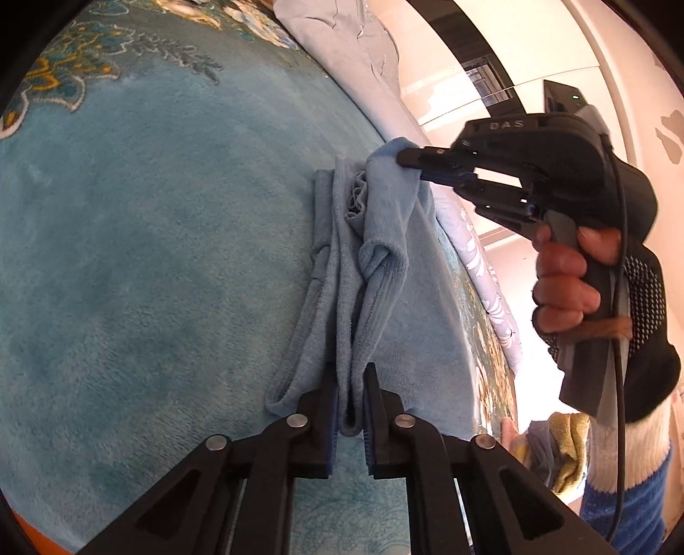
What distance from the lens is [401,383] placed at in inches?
5.14

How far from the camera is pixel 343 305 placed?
0.126 m

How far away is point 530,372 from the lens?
1.997m

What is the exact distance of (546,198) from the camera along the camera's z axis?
0.124m

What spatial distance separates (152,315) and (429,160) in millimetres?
185

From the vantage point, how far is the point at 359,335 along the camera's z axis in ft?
0.398

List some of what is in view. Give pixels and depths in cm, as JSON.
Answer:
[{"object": "blue cloth", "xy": [385, 265], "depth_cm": 13.2}]

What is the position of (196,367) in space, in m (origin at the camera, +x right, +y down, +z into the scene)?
(-0.054, 0.024, 0.082)

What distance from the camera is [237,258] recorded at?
11.4 centimetres

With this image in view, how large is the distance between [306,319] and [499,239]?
406.0 cm

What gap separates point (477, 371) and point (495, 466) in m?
0.452

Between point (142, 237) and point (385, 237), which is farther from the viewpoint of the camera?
point (385, 237)

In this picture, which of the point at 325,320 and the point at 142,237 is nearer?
the point at 142,237

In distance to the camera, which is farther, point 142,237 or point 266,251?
point 266,251

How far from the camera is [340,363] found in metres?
0.112

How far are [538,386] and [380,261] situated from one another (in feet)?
8.500

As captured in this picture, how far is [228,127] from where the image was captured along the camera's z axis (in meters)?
0.131

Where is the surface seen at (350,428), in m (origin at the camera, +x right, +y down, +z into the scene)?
(0.002, 0.056, 0.106)
